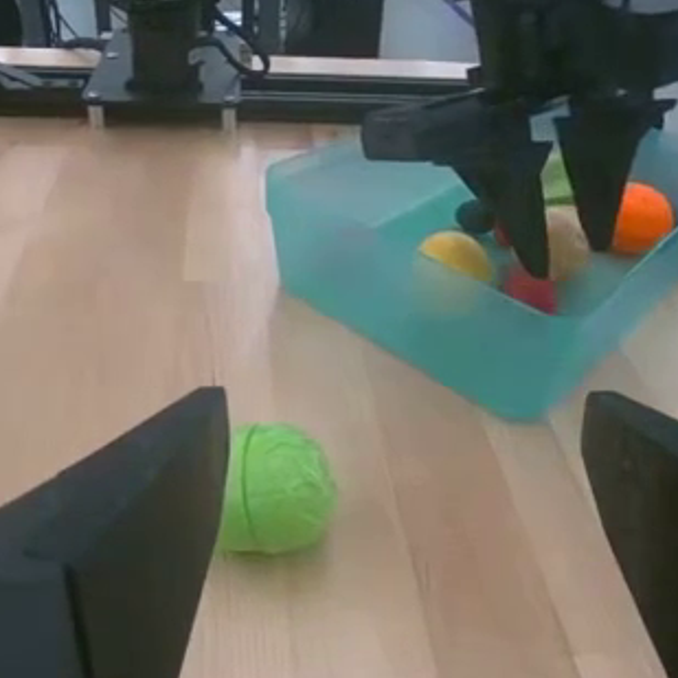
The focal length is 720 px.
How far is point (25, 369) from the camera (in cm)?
33.8
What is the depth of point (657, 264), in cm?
36.6
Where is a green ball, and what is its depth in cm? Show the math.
Pixel: (281, 492)
Edge pixels: (275, 554), (282, 425)
Apparent size = √((282 - 275)² + (554 - 425)²) = 129 px
Actual size ≈ 4.6 cm
Distance from the camera = focal length · actual size / apparent size = 720 · 4.6 / 129 = 25.7 cm
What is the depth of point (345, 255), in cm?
35.9
